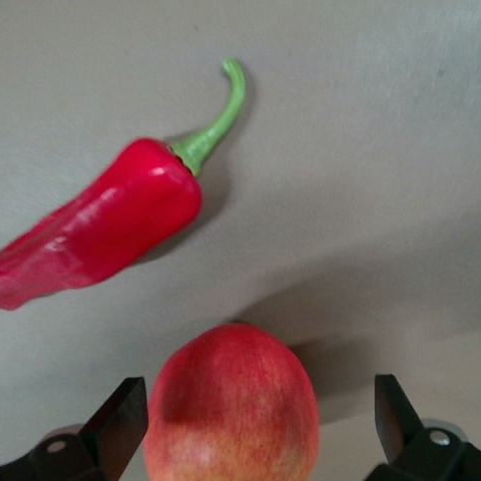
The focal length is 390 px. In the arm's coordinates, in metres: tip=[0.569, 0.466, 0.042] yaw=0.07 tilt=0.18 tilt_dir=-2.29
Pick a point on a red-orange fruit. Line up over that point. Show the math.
Red-orange fruit: at (232, 400)
Spot straight below the gripper: (261, 383)
Offset right in the image ≈ -0.006 m
Offset up in the image ≈ 0.007 m, after correcting for the viewing angle (in raw pixels, the point is below the landing spot)
Image right, in the arm's axes = (cos(yaw), sin(yaw)) = (cos(0.07), sin(0.07)) = (0.998, 0.070)
Image up, in the arm's axes = (-sin(yaw), cos(yaw)) = (-0.070, 0.998)
Move = offset right × image right + offset up × image up = -0.006 × (0.998, 0.070) + 0.007 × (-0.070, 0.998) = (-0.006, 0.007) m
Goal = tip + move = (0.569, 0.466) + (-0.006, 0.007) = (0.563, 0.473) m
Distance to move = √((-0.006)² + 0.007²) = 0.009 m
Lined up before the move (within 0.02 m)? 0.009 < 0.02, so yes
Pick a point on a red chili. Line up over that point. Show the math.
Red chili: at (94, 235)
Spot straight below the gripper: (261, 383)
Offset right in the image ≈ -0.068 m
Offset up in the image ≈ 0.063 m
Image right, in the arm's axes = (cos(yaw), sin(yaw)) = (cos(0.07), sin(0.07)) = (0.998, 0.070)
Image up, in the arm's axes = (-sin(yaw), cos(yaw)) = (-0.070, 0.998)
Move = offset right × image right + offset up × image up = -0.068 × (0.998, 0.070) + 0.063 × (-0.070, 0.998) = (-0.072, 0.058) m
Goal = tip + move = (0.569, 0.466) + (-0.072, 0.058) = (0.497, 0.524) m
Distance to move = √((-0.072)² + 0.058²) = 0.092 m
Lined up before the move (within 0.02 m)? 0.092 ≥ 0.02, so no
